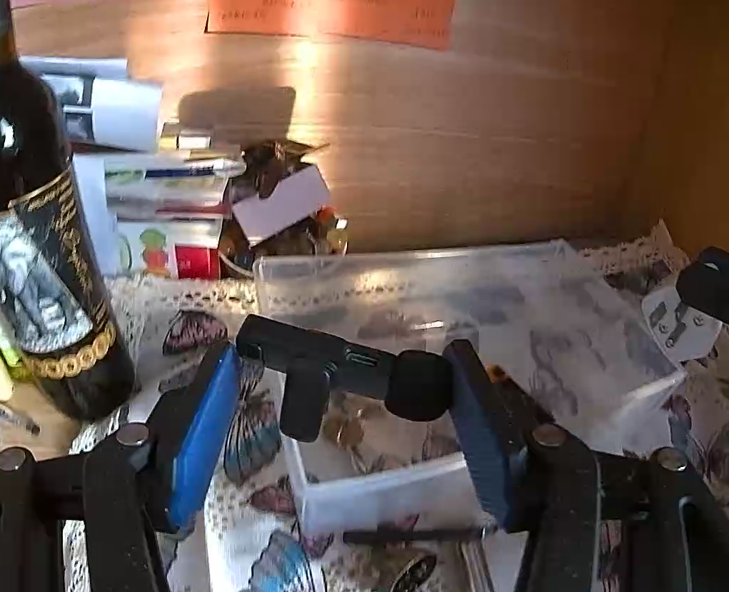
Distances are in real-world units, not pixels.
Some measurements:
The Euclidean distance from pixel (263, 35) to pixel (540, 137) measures 30 cm.
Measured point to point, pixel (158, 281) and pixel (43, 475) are 22 cm apart.
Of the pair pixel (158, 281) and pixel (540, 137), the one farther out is pixel (540, 137).
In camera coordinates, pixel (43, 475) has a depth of 6 cm.
